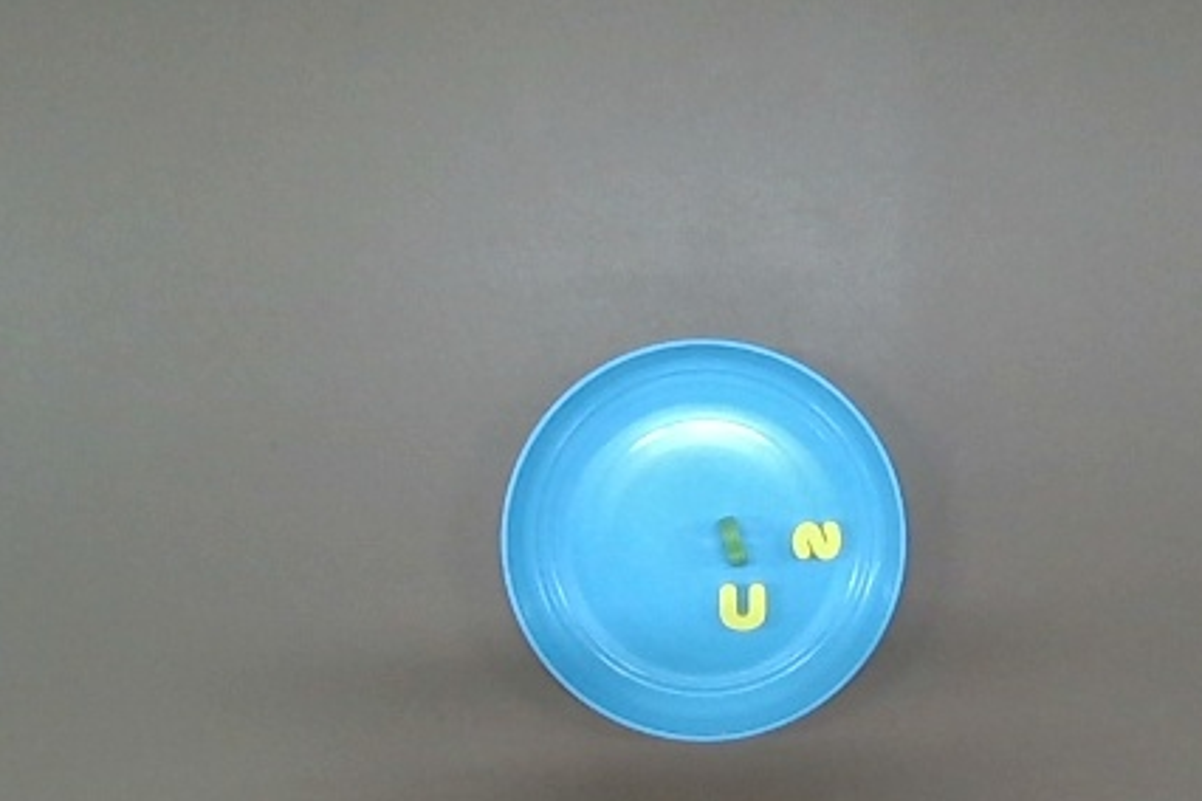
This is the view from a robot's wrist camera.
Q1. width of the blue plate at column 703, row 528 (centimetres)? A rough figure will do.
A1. 20 cm

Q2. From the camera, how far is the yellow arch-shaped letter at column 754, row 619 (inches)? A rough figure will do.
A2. 22 in

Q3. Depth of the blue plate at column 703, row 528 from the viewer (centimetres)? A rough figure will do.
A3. 55 cm

